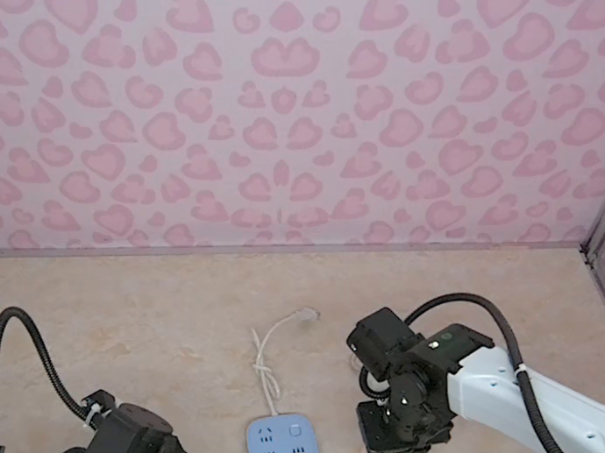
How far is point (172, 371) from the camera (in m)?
1.069
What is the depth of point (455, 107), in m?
1.049
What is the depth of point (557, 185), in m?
1.162
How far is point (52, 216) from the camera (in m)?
1.209
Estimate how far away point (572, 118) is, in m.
1.057
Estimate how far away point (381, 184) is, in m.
1.158
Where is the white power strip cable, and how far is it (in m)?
(309, 314), 1.113 m
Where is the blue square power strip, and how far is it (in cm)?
(282, 448), 94.0 cm
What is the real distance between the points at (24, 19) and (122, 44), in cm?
13.7
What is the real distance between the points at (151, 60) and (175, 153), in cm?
16.6
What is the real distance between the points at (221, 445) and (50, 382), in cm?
34.6
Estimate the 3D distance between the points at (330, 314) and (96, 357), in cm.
40.2
